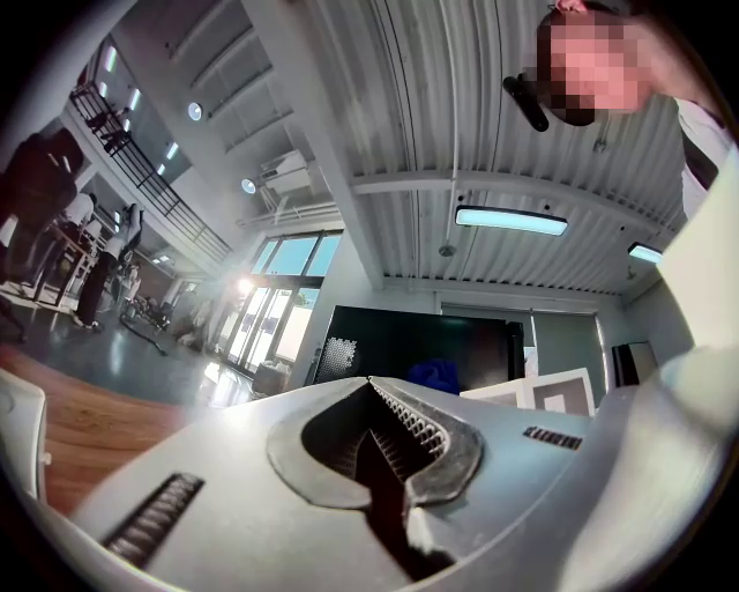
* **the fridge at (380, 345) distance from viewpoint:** 31 cm
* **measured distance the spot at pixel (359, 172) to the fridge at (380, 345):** 193 cm
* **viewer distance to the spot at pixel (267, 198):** 510 cm
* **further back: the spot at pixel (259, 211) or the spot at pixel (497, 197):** the spot at pixel (259, 211)
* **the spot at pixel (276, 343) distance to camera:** 374 cm
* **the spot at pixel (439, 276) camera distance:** 300 cm
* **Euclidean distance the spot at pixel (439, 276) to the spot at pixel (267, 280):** 470 cm
